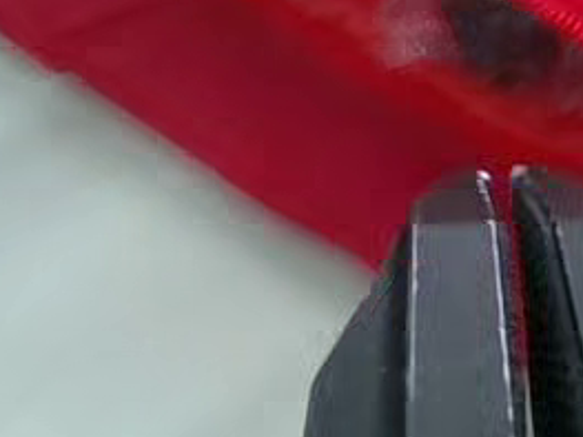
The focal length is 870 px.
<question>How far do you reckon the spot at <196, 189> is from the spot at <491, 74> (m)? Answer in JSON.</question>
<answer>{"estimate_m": 0.06}</answer>
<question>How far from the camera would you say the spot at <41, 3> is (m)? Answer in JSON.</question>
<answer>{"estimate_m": 0.18}</answer>
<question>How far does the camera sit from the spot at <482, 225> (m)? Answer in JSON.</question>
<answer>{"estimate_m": 0.07}</answer>
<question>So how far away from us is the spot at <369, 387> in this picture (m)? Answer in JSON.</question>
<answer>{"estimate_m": 0.06}</answer>
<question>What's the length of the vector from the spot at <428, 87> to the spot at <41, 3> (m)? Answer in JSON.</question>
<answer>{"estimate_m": 0.08}</answer>
